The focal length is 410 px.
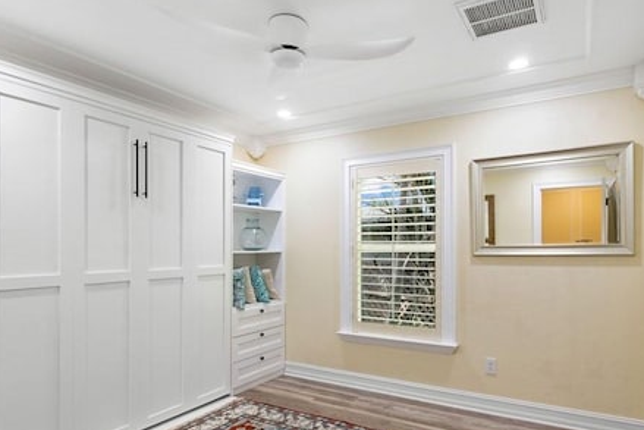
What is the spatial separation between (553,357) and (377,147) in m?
2.31

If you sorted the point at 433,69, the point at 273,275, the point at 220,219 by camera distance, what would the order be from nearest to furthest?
the point at 433,69
the point at 220,219
the point at 273,275

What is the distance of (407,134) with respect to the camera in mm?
3718

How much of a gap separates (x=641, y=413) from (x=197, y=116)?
4.29 metres

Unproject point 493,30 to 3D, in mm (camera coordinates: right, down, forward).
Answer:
(1010, -1071, 2416)

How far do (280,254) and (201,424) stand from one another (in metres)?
1.83

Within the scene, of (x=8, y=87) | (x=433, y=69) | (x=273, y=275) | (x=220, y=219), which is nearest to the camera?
(x=8, y=87)

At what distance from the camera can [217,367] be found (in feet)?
11.3

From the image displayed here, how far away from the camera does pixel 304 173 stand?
4301 mm

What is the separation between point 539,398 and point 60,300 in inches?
131

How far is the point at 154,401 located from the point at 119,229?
1.24 meters

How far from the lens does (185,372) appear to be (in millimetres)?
3182

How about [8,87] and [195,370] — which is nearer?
[8,87]

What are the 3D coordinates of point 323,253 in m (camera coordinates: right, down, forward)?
(0.03, 0.39, 4.11)

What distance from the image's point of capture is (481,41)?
2552 millimetres

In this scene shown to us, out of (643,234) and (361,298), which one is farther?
(361,298)

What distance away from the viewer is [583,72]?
2843 mm

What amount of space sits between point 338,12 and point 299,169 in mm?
2139

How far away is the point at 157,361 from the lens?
301 centimetres

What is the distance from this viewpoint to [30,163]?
2.50m

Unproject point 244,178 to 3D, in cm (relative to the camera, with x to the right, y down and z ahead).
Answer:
(-78, -36, 439)

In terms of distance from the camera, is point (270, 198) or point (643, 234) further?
point (270, 198)

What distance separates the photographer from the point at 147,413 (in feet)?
9.55
